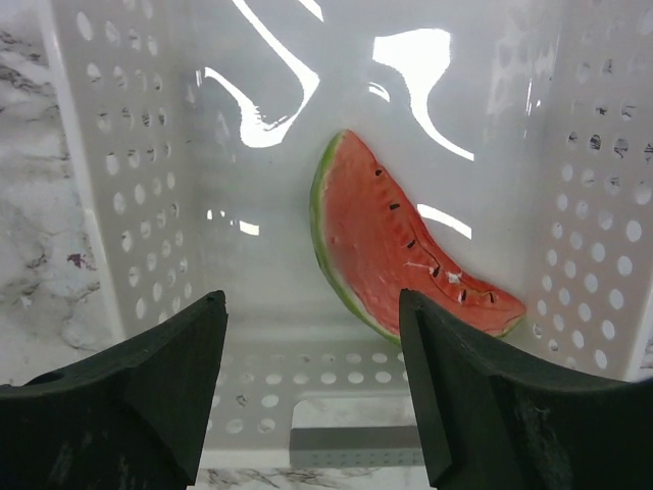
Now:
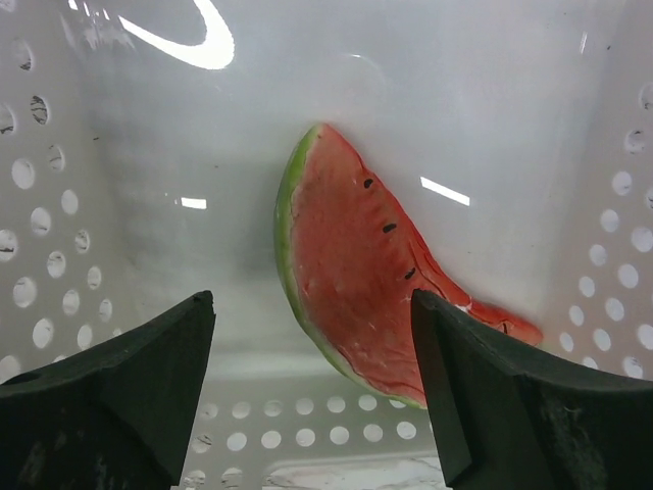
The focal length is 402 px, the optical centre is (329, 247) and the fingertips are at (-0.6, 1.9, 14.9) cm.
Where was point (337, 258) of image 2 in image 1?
[355, 224]
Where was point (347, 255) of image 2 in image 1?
[362, 224]
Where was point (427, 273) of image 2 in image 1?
[424, 244]
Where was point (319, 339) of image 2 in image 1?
[341, 283]
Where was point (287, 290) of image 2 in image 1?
[317, 243]
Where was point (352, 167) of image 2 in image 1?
[367, 160]
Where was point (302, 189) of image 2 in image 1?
[331, 172]
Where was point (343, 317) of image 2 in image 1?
[359, 270]
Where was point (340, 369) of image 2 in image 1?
[355, 310]
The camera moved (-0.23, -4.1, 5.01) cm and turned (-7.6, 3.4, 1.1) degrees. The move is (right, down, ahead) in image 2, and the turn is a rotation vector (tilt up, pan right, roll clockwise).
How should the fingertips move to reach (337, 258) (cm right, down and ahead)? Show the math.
In image 1: (355, 224)
Lens distortion: small
With the camera's turn undone = (355, 224) rotated by (7.6, -3.4, -1.1) degrees = (330, 170)
Parallax in y = 170 - 258 = -88 px
Pixels from centre = 170 - 247 = -77 px
Depth = (focal length × move down - pixels from centre × move ahead) / parallax = (402 × (-4.1) - (-77) × 5.01) / (-88) = (-1648.2 - (-385.77)) / (-88) = -1262.43 / (-88) = 14.3 cm
Right of the camera = (x - centre x) × depth / focal length = (337 - 329) × 14.3 / 402 = 0.3 cm
Down from the camera = (y - centre y) × depth / focal length = (258 - 247) × 14.3 / 402 = 0.4 cm
From the fingertips = (right, down, depth) - fingertips = (0.3, 0.4, 14.3) - (-0.6, 1.9, 14.9) = (0.9, -1.5, -0.6) cm
Would closing now pinch that exact spot? maybe
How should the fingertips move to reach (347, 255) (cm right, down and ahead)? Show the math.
In image 1: (362, 224)
Lens distortion: small
With the camera's turn undone = (362, 224) rotated by (7.6, -3.4, -1.1) degrees = (337, 170)
Parallax in y = 170 - 255 = -85 px
Pixels from centre = 170 - 247 = -77 px
Depth = (focal length × move down - pixels from centre × move ahead) / parallax = (402 × (-4.1) - (-77) × 5.01) / (-85) = (-1648.2 - (-385.77)) / (-85) = -1262.43 / (-85) = 14.9 cm
Right of the camera = (x - centre x) × depth / focal length = (347 - 329) × 14.9 / 402 = 0.7 cm
Down from the camera = (y - centre y) × depth / focal length = (255 - 247) × 14.9 / 402 = 0.3 cm
From the fingertips = (right, down, depth) - fingertips = (0.7, 0.3, 14.9) - (-0.6, 1.9, 14.9) = (1.3, -1.6, 0.0) cm
Would closing now pinch that exact spot? maybe
